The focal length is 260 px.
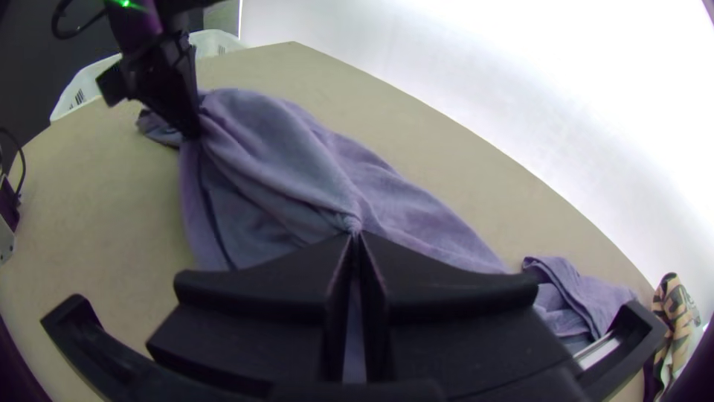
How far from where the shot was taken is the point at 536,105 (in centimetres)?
32.2

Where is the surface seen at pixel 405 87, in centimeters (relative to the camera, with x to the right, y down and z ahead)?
(9.4, -16.3, 47.7)

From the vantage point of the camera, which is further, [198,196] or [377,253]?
[198,196]

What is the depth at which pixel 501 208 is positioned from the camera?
248 millimetres

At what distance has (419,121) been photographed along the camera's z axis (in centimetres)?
35.5

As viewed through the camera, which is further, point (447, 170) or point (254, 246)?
point (447, 170)

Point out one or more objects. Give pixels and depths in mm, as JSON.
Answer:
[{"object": "t-shirt", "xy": [274, 155], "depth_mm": 153}]

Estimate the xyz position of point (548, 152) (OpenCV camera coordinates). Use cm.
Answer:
(31.4, -2.9, 33.5)

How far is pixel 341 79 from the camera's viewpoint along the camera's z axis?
42.3 centimetres

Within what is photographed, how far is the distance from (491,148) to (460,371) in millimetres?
369

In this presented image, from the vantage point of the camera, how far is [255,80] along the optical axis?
377mm

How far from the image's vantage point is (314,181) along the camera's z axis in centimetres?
13.5

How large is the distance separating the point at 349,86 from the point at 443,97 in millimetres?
171

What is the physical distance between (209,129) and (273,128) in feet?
0.197

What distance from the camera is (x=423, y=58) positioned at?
0.427m

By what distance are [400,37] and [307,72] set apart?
189 mm

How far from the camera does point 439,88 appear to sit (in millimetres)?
431

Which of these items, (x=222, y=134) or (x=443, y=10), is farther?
(x=443, y=10)
